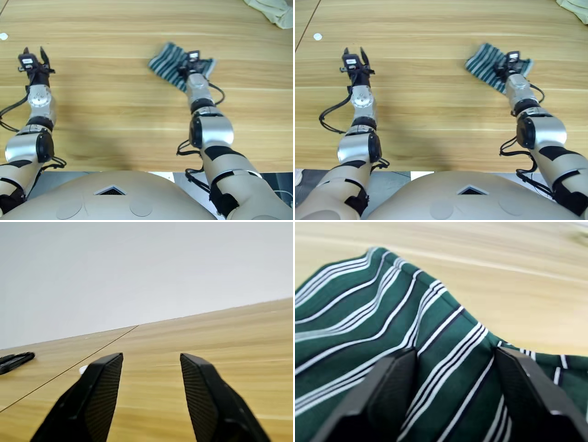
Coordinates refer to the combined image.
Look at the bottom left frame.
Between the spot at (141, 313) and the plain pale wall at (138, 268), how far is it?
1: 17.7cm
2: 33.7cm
1

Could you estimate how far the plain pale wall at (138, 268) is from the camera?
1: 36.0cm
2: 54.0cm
2

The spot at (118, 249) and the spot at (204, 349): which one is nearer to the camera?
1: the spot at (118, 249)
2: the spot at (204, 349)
2

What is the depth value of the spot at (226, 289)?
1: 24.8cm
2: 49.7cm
2

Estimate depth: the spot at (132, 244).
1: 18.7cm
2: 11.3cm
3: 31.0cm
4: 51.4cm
4

